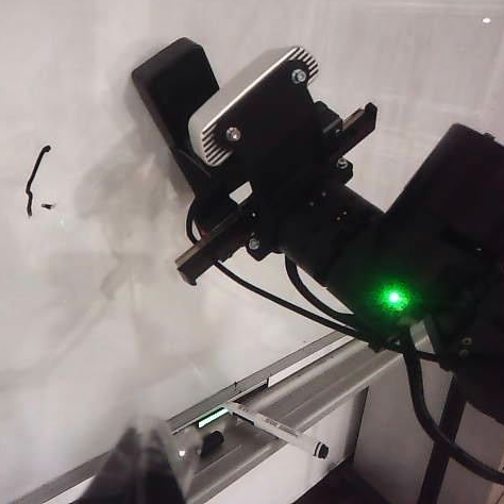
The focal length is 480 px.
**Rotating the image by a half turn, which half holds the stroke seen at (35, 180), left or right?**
right

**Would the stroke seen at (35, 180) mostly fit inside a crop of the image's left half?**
yes

